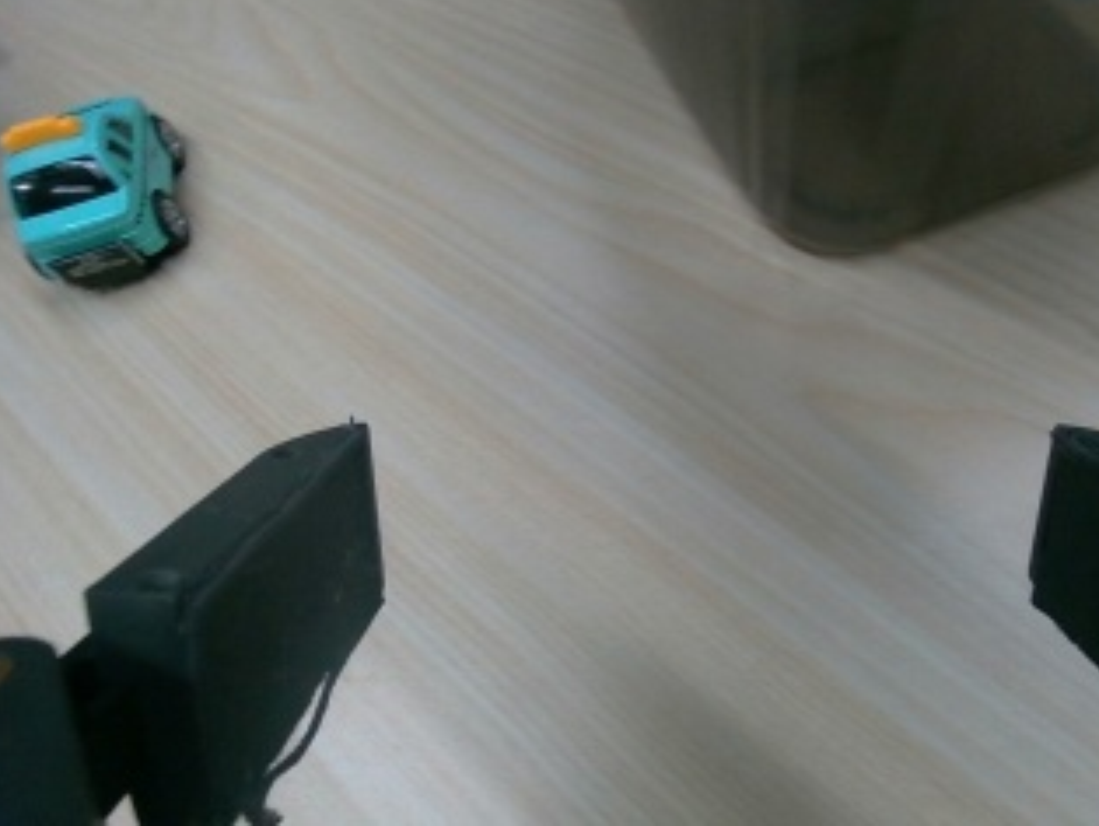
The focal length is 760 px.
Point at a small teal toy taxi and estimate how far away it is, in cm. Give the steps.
Position in the image: (96, 159)
Edges: (81, 108), (124, 282)
Apparent size = sqrt((124 - 81)^2 + (282 - 108)^2) = 179 px
Real size: about 4.9 cm
Distance from the camera = focal length * real size / apparent size = 760 * 4.9 / 179 = 20.8 cm
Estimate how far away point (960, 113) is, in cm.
17.4
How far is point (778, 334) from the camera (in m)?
0.198
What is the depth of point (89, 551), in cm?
18.8
